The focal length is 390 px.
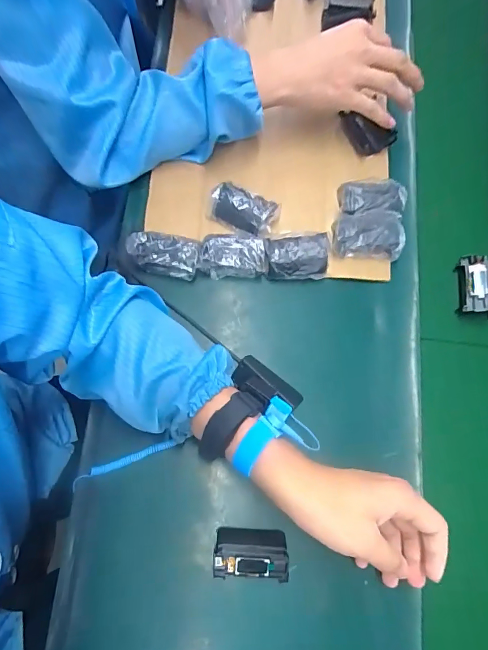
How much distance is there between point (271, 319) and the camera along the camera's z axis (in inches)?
18.42

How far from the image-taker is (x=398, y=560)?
0.307 meters

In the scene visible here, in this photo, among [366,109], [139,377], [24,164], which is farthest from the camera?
[24,164]

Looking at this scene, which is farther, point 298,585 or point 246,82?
point 246,82

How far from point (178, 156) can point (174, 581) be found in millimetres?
501

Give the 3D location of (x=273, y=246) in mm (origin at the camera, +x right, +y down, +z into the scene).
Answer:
(30, -84, 473)

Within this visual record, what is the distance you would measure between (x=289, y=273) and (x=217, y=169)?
0.187m

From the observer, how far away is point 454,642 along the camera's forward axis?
0.412 m

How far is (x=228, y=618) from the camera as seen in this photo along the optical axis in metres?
0.355

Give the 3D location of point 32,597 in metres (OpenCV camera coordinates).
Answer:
(-0.277, 0.356, 0.432)

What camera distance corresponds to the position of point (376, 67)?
51.2 centimetres

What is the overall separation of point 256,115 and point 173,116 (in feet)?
0.319

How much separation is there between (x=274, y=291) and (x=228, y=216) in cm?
10.4

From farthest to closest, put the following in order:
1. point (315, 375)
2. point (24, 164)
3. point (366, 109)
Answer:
point (24, 164) → point (366, 109) → point (315, 375)

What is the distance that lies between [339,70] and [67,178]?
0.436m

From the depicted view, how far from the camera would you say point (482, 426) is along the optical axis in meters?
0.495

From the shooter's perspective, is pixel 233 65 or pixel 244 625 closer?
pixel 244 625

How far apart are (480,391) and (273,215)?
0.326m

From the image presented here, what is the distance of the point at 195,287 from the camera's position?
47.1 cm

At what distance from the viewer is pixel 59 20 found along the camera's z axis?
41.8cm

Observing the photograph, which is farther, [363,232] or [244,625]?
[363,232]

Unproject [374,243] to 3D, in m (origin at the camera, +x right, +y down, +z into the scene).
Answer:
(0.144, -0.085, 0.481)

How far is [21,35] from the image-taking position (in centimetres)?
41.9
